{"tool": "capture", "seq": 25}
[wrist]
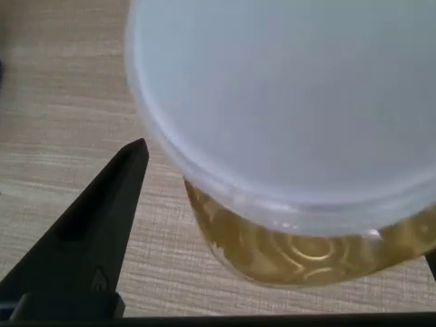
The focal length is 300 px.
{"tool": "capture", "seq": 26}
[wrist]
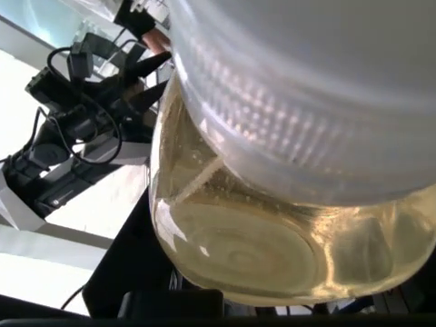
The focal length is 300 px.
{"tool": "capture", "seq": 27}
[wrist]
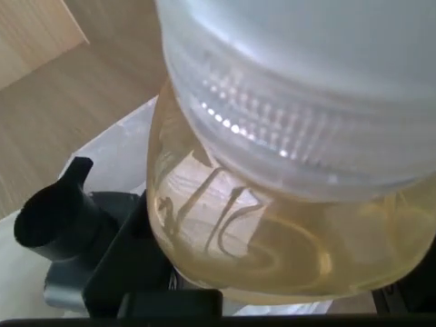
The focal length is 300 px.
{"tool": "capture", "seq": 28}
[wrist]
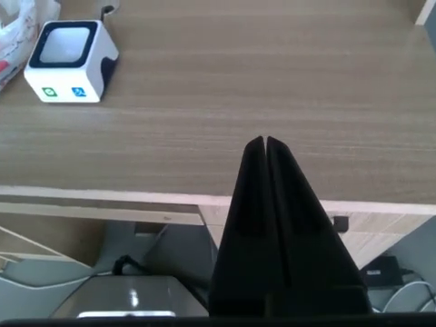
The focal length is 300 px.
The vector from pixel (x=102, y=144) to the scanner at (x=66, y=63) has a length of 126 mm.
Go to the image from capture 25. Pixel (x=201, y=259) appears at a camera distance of 206 mm.
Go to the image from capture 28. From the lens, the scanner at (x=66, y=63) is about 432 mm away.
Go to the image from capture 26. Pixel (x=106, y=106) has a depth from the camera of 546 mm.
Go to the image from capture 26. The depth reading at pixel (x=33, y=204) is 651 mm.
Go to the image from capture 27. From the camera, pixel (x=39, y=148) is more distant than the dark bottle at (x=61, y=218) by 229 mm.
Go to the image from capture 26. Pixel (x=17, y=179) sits 637 mm from the camera.
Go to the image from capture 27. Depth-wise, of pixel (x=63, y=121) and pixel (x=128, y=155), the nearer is pixel (x=128, y=155).
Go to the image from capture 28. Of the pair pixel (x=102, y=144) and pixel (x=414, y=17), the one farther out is pixel (x=414, y=17).
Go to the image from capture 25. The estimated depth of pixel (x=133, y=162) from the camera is 107 mm.
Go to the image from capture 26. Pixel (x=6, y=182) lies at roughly 630 mm from the camera.
